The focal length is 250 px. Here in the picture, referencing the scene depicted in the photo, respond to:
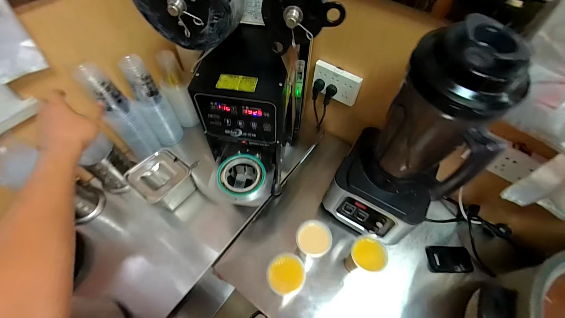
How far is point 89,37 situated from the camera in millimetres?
620

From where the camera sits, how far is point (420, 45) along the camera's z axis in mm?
398

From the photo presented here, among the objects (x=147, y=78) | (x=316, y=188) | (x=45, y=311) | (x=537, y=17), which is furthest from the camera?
(x=316, y=188)

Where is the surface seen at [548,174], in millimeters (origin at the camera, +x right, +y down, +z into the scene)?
(511, 30, 488)

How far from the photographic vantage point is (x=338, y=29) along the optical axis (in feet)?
2.301

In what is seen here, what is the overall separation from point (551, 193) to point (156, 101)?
0.971 metres

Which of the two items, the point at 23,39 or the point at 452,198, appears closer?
the point at 23,39

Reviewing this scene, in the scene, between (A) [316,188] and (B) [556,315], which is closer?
(B) [556,315]

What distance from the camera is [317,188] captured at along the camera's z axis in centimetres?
113.1

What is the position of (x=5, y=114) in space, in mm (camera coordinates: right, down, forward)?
(-625, -101, 575)

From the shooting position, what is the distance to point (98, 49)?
2.109 feet

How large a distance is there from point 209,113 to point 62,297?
14.26 inches

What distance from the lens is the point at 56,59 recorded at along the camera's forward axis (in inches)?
22.84

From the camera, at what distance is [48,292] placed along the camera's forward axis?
25.3 cm

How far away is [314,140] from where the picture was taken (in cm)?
96.1

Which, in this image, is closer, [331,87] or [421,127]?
[421,127]

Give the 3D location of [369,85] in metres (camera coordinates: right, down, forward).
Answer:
(0.244, -0.206, 0.712)

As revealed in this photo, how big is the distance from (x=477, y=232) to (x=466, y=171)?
534 millimetres

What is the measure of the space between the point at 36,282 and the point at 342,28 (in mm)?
768

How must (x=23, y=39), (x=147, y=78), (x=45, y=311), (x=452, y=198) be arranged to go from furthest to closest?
1. (x=452, y=198)
2. (x=147, y=78)
3. (x=23, y=39)
4. (x=45, y=311)

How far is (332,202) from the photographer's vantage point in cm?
71.0

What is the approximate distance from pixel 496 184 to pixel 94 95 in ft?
3.654

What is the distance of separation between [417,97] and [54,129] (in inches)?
22.64
